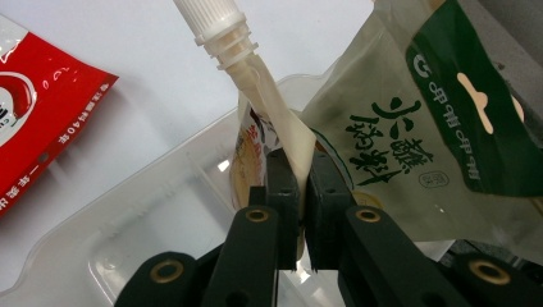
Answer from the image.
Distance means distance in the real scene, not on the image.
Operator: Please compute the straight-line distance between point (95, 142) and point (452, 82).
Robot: 0.241 meters
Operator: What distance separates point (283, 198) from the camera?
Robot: 0.079 meters
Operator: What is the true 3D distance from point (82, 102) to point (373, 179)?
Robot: 0.219 meters
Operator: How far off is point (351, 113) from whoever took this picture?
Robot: 0.169 meters
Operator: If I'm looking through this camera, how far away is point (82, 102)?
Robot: 0.212 meters
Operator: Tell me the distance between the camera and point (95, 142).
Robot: 0.222 meters
